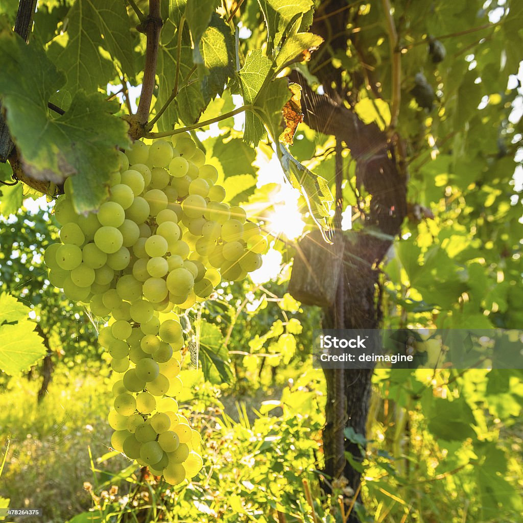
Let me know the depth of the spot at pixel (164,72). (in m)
0.532 metres
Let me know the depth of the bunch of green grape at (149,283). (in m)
0.354 metres
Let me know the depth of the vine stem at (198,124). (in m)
0.407 metres
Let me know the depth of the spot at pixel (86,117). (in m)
0.347 metres
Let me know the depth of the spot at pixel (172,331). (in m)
0.375 metres
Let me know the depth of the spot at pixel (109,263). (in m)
0.360 metres
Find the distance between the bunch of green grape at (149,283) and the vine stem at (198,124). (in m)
0.123 metres
